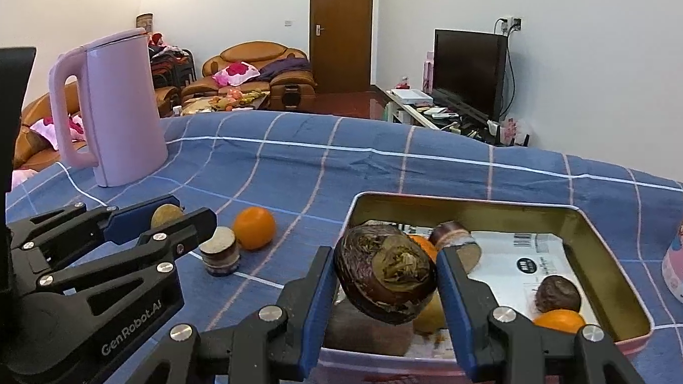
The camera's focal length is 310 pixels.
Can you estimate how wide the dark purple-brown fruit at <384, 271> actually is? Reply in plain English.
The dark purple-brown fruit at <384, 271>: about 1.6 in.

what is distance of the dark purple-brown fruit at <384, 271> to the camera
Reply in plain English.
About 4.0 in.

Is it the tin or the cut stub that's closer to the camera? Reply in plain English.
The tin is closer to the camera.

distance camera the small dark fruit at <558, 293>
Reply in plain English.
Estimated at 6.9 in.

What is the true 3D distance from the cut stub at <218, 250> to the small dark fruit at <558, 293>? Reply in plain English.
My estimate is 9.7 in.

